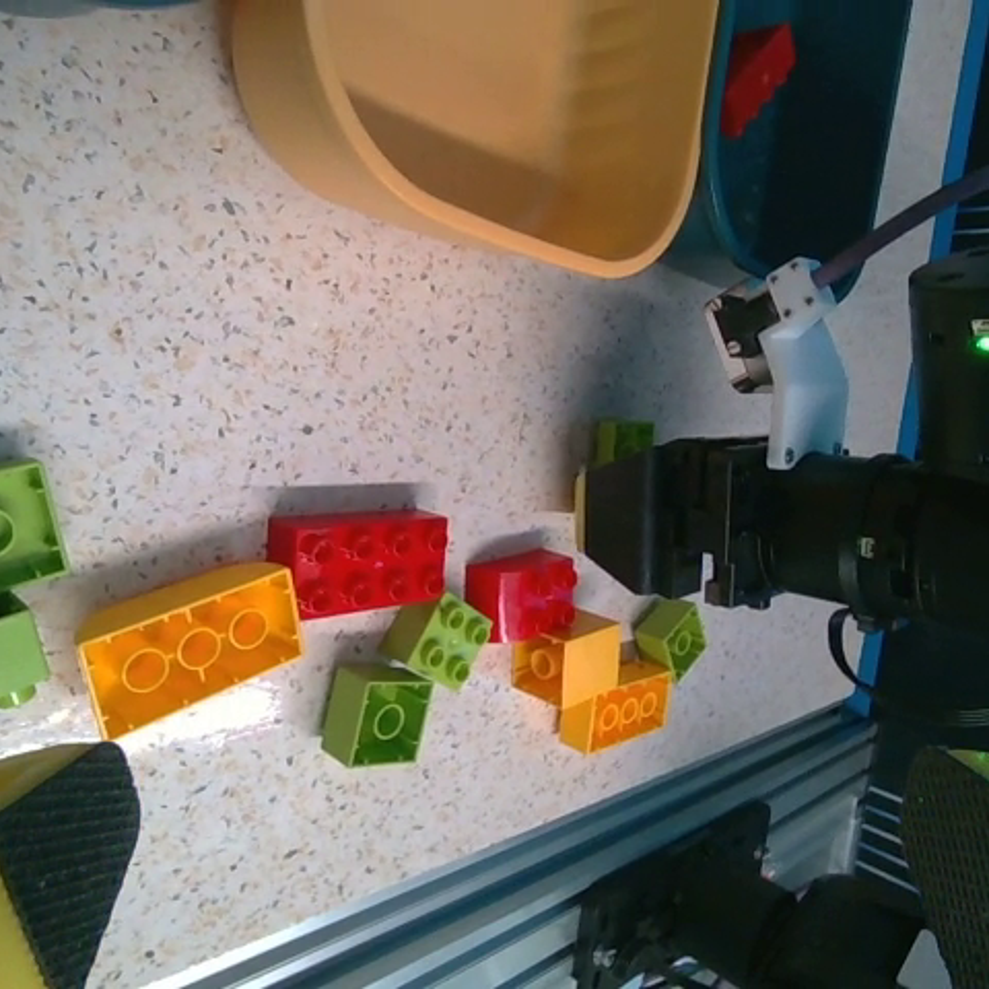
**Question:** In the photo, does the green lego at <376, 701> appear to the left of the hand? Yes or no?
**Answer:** yes

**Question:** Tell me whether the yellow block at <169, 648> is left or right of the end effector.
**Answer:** left

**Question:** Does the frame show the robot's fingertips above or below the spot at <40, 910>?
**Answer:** above

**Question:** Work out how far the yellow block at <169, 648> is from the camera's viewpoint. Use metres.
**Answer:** 0.232 m

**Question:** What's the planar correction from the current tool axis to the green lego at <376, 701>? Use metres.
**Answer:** 0.051 m to the left, 0.126 m down

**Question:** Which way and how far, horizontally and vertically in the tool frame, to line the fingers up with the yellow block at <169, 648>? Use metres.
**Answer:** 0.101 m to the left, 0.073 m down

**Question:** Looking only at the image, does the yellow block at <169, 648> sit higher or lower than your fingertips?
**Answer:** higher

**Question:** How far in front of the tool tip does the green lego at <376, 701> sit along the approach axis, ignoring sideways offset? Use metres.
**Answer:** 0.155 m

